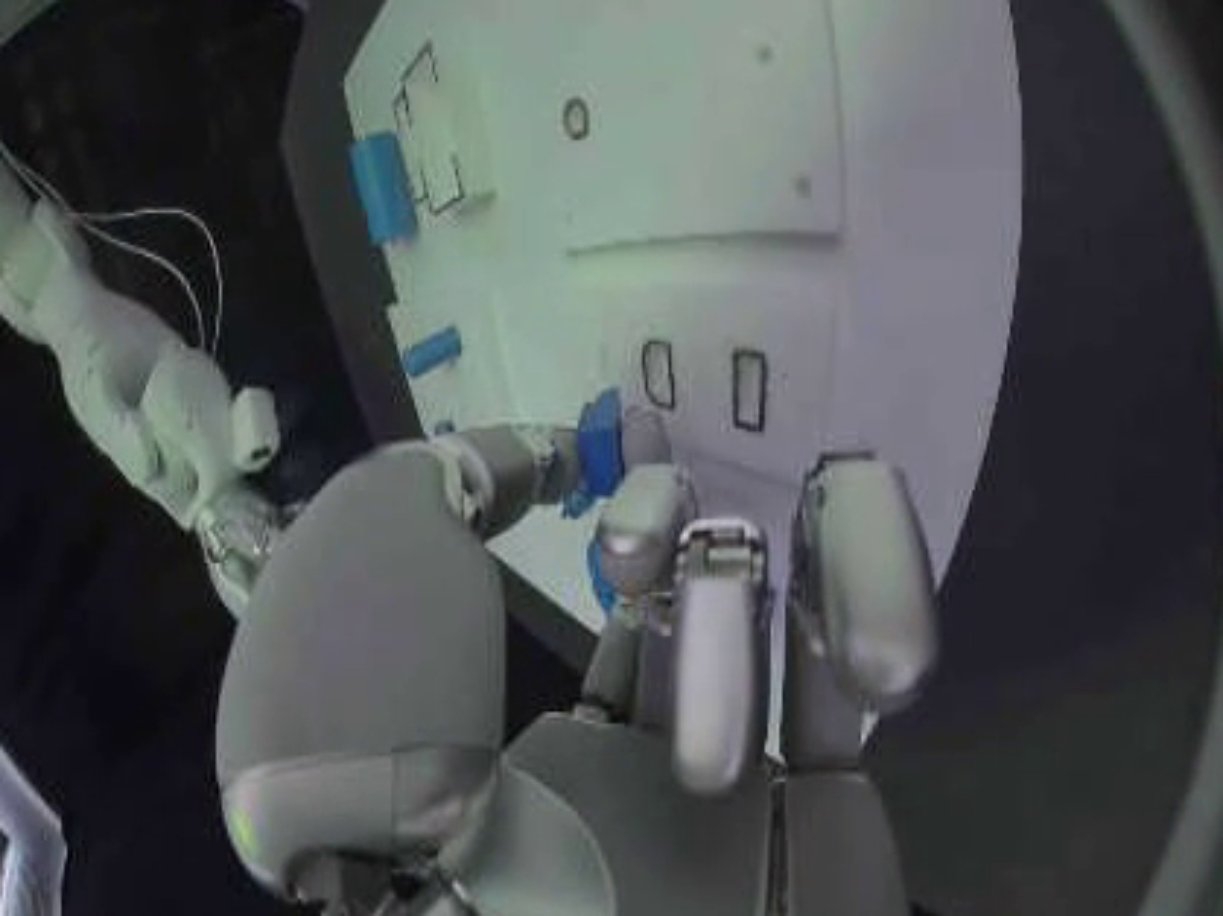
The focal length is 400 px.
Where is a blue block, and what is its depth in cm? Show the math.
Pixel: (377, 161)
Endpoints: (370, 135), (395, 240)
Span in pixels = sqrt((395 - 370)^2 + (240 - 135)^2) = 108 px
Real span ≈ 6.5 cm
Depth = focal length * real span / span in pixels = 400 * 6.5 / 108 = 24.1 cm
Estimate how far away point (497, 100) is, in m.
0.155
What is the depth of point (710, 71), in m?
0.089
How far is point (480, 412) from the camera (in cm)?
28.6
